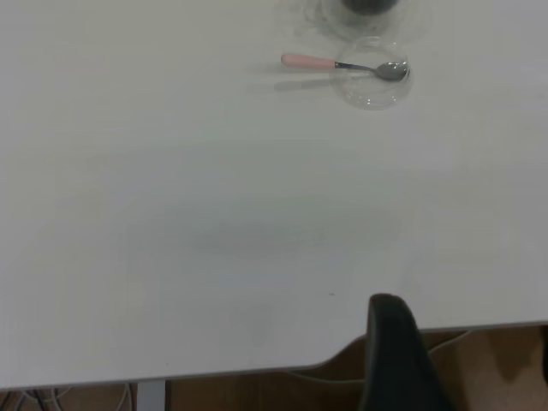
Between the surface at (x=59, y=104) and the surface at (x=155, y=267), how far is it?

21.2 cm

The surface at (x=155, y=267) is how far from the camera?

48.1 cm

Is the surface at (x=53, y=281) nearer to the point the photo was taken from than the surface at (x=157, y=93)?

Yes

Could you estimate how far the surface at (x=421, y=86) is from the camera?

57.7 cm

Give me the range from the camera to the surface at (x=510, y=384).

130.6 cm

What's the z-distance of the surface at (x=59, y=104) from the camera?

55.1 cm

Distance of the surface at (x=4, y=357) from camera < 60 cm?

Yes

